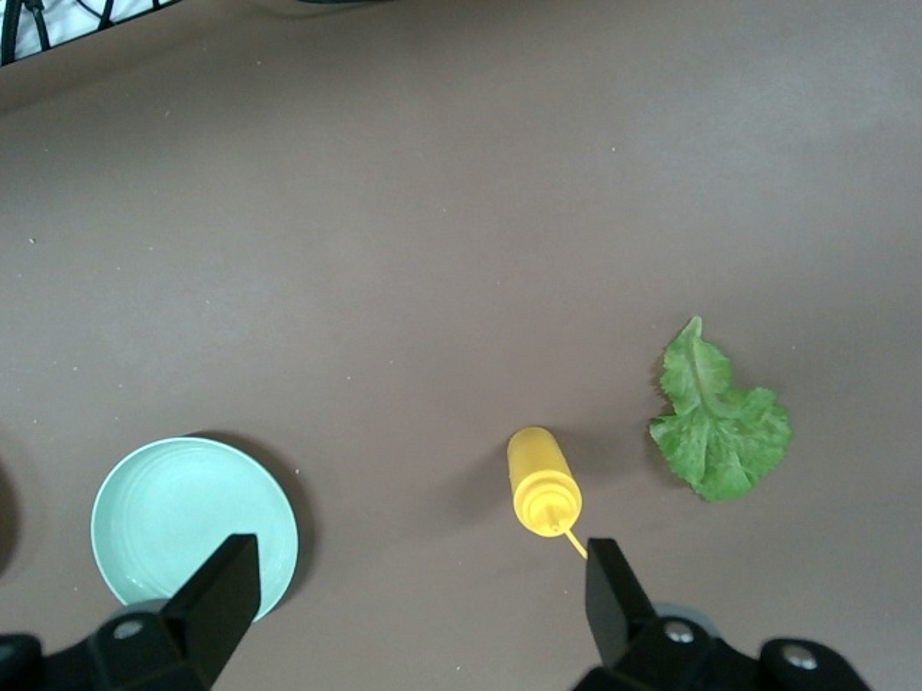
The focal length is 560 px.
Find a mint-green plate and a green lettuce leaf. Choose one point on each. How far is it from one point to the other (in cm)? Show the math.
Mint-green plate: pixel (183, 493), depth: about 53.5 cm
Green lettuce leaf: pixel (725, 438), depth: about 51.0 cm
Offset across the image: about 51.4 cm
Depth offset = 53.5 - 51.0 = 2.5 cm
Total distance = sqrt(offset across the image^2 + depth offset^2) = sqrt(51.4^2 + 2.5^2) = 51.5 cm
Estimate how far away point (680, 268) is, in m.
0.503
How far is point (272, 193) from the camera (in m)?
0.507
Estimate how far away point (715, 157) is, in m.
0.491
